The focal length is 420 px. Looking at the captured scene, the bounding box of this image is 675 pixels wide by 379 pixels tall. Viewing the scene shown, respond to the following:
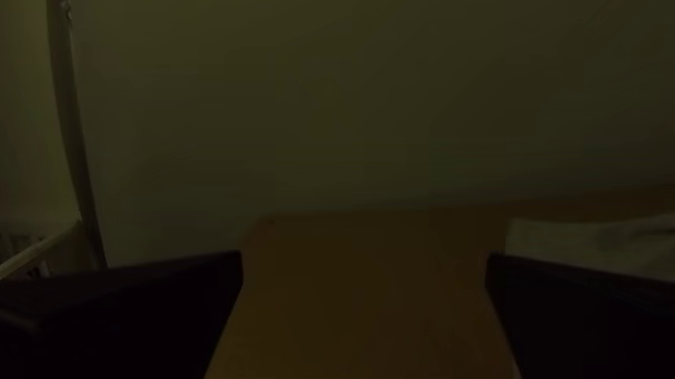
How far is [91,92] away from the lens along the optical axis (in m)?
0.624

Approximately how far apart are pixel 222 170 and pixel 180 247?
0.177 m

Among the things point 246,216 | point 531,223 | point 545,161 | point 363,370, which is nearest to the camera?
point 363,370

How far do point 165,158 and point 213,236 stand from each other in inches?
5.94

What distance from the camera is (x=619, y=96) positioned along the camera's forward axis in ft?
1.598

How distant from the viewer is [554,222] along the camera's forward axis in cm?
44.9

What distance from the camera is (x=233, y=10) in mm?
540

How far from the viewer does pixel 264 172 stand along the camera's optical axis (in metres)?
0.616

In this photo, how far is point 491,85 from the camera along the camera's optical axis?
1.703 feet

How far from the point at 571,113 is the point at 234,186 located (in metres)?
0.510

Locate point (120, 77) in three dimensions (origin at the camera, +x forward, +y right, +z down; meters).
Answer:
(0.604, -0.362, -0.178)

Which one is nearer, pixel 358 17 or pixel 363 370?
pixel 363 370

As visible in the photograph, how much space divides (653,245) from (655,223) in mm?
50

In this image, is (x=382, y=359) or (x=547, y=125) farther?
(x=547, y=125)

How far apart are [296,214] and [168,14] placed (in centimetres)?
36.1

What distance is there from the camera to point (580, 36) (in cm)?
47.3

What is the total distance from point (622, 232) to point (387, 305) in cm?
27.3

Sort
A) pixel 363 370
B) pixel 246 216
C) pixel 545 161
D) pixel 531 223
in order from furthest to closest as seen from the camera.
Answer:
pixel 246 216 → pixel 545 161 → pixel 531 223 → pixel 363 370

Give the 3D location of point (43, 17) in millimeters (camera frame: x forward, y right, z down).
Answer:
(577, -552, -302)

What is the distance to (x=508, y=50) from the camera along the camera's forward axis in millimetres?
500

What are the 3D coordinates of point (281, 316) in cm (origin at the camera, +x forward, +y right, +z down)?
(35.9, -5.1, 11.4)

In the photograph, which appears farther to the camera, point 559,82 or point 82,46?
point 82,46

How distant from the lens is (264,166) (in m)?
0.612
